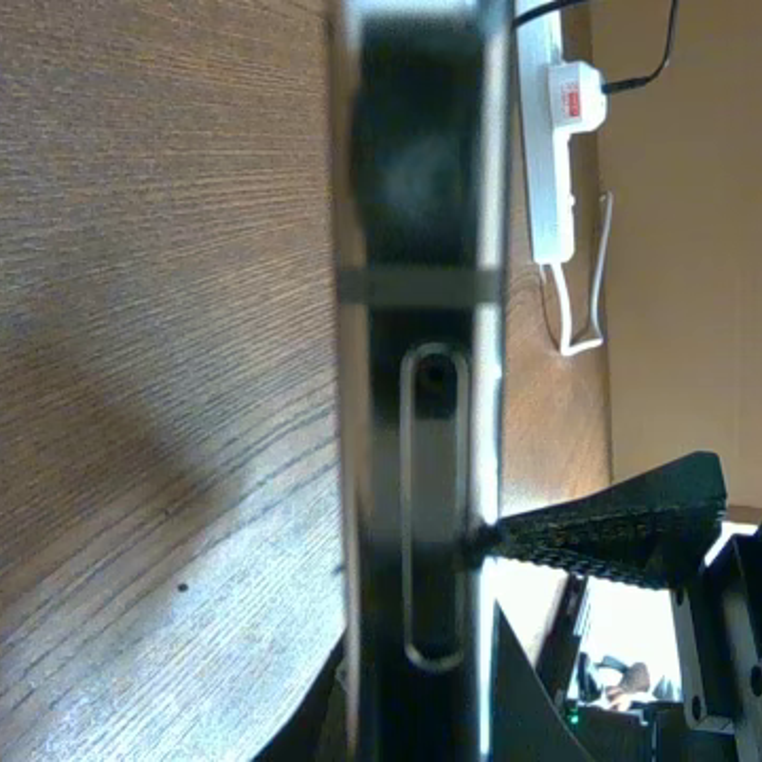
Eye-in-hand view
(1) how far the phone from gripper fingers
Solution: 0.07 m
